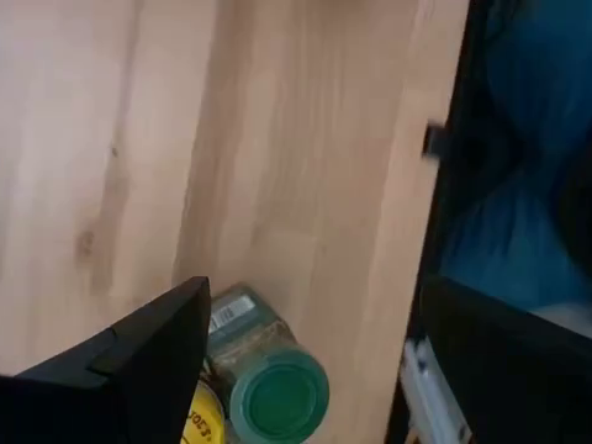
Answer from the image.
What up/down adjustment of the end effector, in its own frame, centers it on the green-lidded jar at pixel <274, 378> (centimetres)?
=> down: 5.8 centimetres
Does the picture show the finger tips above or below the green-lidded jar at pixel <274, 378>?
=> above
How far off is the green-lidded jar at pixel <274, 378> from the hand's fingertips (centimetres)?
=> 6.8 centimetres
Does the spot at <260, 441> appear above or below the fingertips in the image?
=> below
